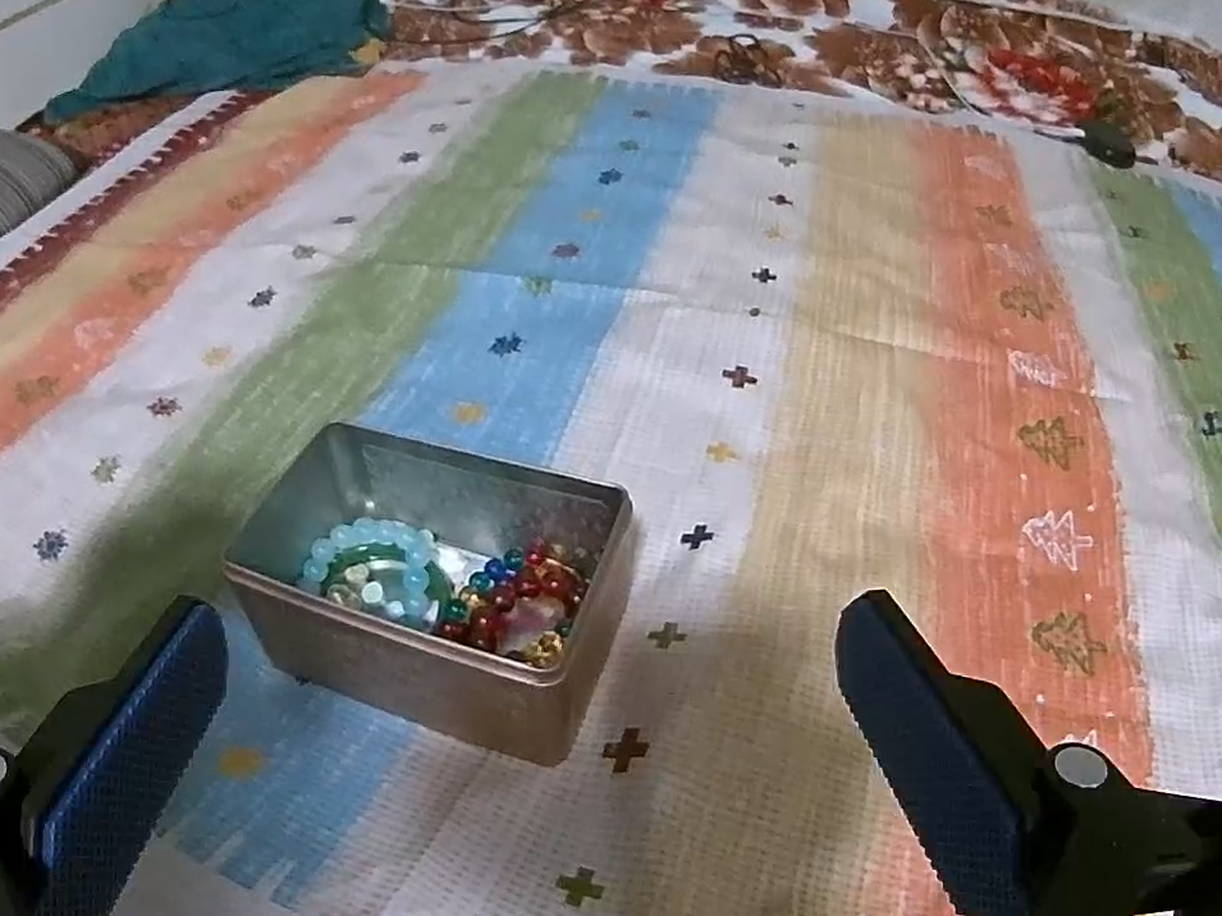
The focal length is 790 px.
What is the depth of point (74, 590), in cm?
34.7
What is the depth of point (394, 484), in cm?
35.6
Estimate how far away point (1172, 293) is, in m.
0.482
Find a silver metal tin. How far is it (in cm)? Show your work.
Position in the image: (479, 504)
Endpoints: (386, 709), (465, 452)
Size in the image = √((465 - 386)² + (709 - 452)²) = 269 px
True size ≈ 11.2 cm
Depth = focal length × true size / size in the image = 790 × 11.2 / 269 = 32.9 cm
